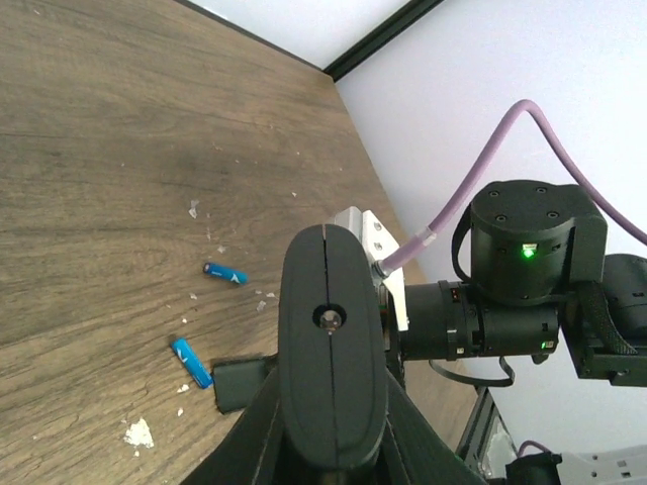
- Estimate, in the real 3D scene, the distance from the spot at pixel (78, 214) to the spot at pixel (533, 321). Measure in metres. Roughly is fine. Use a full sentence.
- The spot at pixel (533, 321) lies at a distance from the spot at pixel (78, 214) of about 0.32 metres.
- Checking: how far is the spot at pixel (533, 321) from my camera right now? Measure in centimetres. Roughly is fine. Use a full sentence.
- Along the camera's viewing axis, the spot at pixel (533, 321) is 26 centimetres out.
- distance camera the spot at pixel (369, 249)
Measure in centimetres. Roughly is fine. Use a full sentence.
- The spot at pixel (369, 249) appears at a camera distance of 24 centimetres.
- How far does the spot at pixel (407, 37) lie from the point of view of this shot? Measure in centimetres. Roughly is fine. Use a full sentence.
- Looking through the camera, the spot at pixel (407, 37) is about 79 centimetres away.
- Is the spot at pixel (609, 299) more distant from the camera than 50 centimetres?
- no
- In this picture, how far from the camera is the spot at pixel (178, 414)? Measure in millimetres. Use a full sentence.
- The spot at pixel (178, 414) appears at a camera distance of 281 millimetres.
